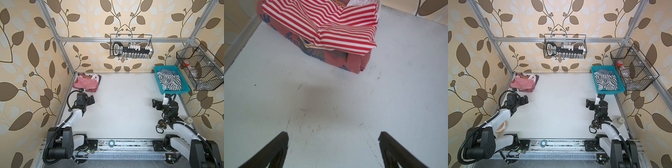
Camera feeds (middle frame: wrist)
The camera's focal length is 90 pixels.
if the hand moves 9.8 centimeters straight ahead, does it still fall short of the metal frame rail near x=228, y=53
Yep
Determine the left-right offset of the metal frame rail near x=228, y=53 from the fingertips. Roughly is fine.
Left by 11 inches
